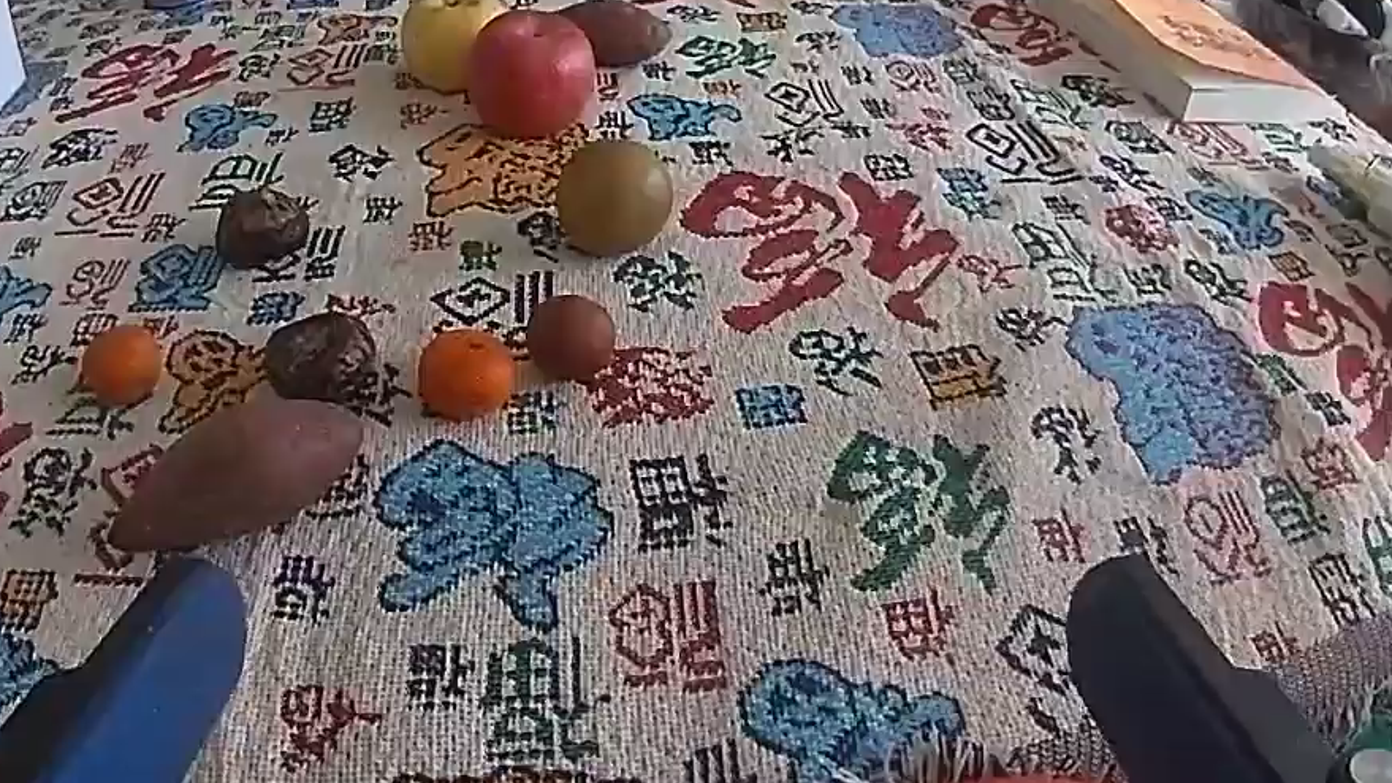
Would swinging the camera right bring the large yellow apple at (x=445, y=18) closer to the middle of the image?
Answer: no
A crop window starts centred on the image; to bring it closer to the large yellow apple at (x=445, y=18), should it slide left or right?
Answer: left
